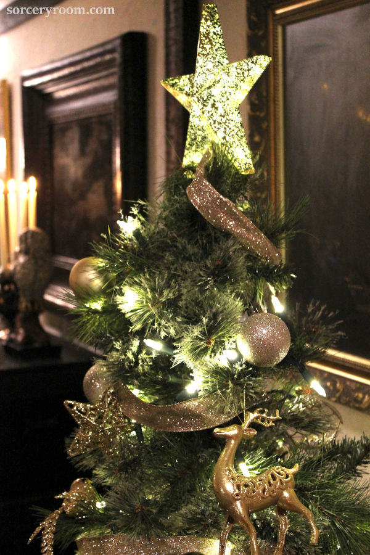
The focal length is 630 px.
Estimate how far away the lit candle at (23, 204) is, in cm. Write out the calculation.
Edges: (23, 181), (22, 231)
True size ≈ 13.1 cm
Size in pixels = √((23 − 22)² + (231 − 181)²) = 50 px
Distance = focal length × true size / size in pixels = 630 × 13.1 / 50 = 165.1 cm
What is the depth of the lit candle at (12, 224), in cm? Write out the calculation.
Edges: (11, 178), (13, 257)
True size ≈ 21.5 cm
Size in pixels = √((13 − 11)² + (257 − 178)²) = 79 px
Distance = focal length × true size / size in pixels = 630 × 21.5 / 79 = 171.5 cm
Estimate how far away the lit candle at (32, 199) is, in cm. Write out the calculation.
Edges: (32, 176), (32, 229)
True size ≈ 13.6 cm
Size in pixels = 229 − 176 = 53 px
Distance = focal length × true size / size in pixels = 630 × 13.6 / 53 = 161.7 cm
